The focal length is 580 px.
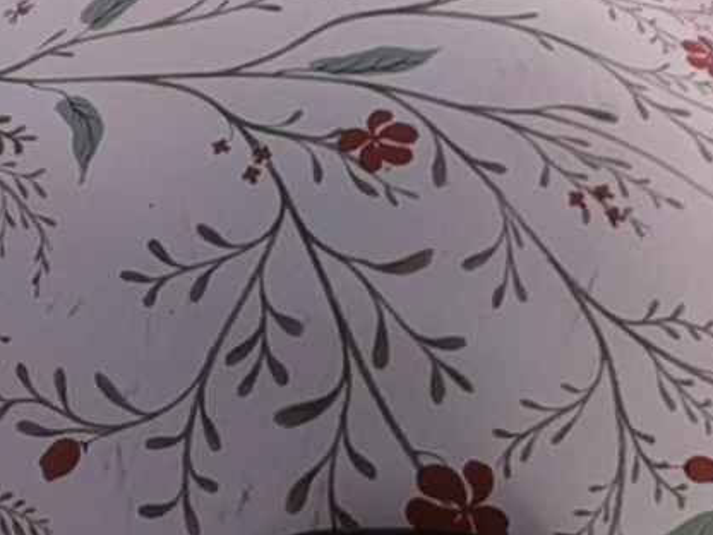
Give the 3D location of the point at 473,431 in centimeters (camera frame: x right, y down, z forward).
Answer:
(2.1, 3.0, 10.2)

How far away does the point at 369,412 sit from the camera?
104 millimetres

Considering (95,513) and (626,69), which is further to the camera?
(626,69)

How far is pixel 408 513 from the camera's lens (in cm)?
9.8

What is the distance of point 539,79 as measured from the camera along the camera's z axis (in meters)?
0.126

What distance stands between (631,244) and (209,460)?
0.309 ft

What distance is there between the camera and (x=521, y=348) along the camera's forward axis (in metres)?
0.106

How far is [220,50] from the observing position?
0.445 ft

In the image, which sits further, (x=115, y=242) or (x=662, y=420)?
(x=115, y=242)

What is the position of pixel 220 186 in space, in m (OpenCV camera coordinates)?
(-0.029, -0.018, 0.122)

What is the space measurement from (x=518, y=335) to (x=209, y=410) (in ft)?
0.198

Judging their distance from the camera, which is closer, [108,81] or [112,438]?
[112,438]

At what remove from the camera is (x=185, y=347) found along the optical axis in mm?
111

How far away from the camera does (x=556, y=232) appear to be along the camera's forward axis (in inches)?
4.47

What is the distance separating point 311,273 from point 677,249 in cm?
7.7

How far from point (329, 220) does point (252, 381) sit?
35 millimetres

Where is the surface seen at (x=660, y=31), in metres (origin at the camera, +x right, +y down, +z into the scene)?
(0.078, -0.063, 0.130)

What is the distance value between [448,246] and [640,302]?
0.041m

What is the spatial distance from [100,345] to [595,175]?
110 mm

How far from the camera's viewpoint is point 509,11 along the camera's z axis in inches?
5.28

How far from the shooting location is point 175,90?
5.22 inches
